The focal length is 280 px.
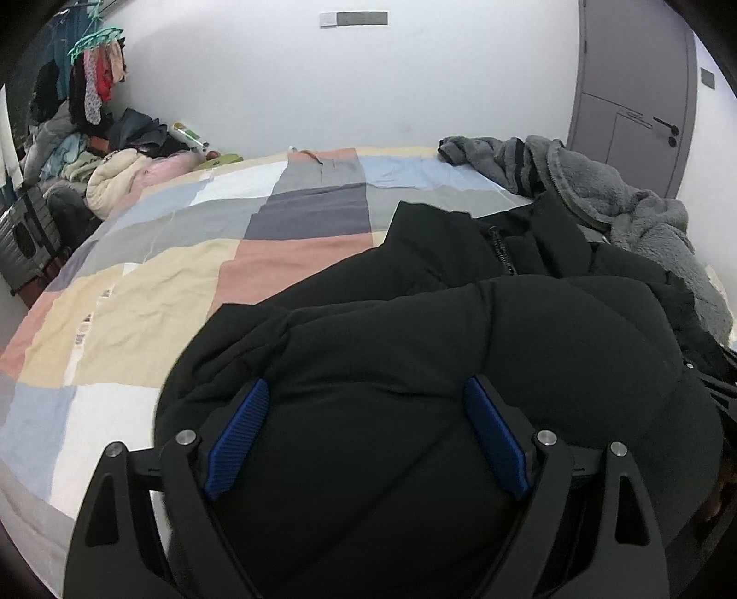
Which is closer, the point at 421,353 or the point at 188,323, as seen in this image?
the point at 421,353

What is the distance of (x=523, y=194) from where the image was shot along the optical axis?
0.44 meters

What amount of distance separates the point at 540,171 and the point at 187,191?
0.70 m

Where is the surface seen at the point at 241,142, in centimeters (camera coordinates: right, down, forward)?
(-67.7, -88.8, 126.0)

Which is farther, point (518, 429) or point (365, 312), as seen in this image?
point (365, 312)

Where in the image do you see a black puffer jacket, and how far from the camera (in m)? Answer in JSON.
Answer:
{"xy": [461, 323], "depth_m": 0.123}

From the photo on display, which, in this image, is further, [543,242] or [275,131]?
[275,131]

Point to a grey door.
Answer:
(636, 92)

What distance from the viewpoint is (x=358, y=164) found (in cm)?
53.0

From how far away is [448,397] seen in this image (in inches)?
4.19

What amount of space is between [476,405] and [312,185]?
466mm

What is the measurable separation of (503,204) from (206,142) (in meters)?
1.57

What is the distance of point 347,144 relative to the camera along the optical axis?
53.16 inches

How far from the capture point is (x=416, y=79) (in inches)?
42.98

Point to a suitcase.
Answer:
[28, 240]

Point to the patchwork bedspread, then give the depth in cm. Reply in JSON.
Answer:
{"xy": [207, 258], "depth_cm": 32.4}

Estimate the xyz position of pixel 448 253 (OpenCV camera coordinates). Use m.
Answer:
(0.069, -0.042, 0.224)

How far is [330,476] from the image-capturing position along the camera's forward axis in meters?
0.08

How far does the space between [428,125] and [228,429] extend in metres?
1.62

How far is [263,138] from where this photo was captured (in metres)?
1.27

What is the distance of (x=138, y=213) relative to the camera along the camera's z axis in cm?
46.6
